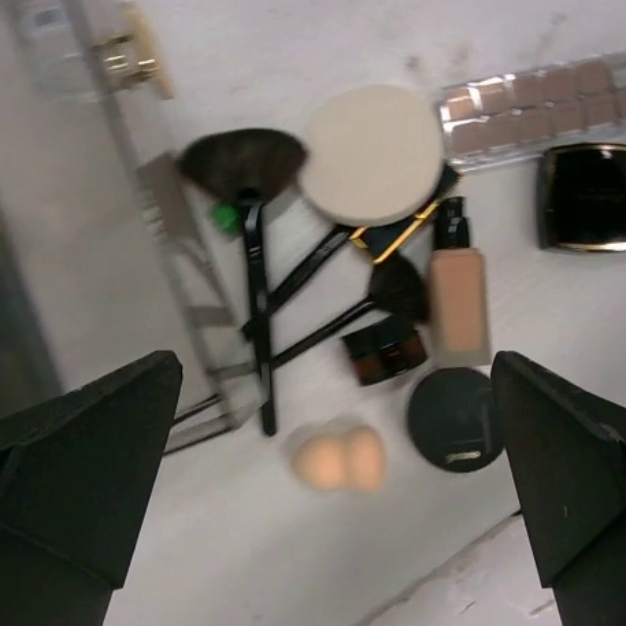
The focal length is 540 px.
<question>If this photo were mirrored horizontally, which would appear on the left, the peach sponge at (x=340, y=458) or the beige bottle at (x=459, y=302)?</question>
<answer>the beige bottle</answer>
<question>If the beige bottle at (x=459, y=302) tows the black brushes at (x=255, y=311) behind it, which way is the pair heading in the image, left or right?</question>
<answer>right</answer>
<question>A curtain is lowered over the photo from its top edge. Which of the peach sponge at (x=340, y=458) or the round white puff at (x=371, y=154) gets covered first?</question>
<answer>the round white puff</answer>
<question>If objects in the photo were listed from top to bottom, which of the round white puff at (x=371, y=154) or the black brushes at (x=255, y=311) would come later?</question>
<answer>the black brushes</answer>
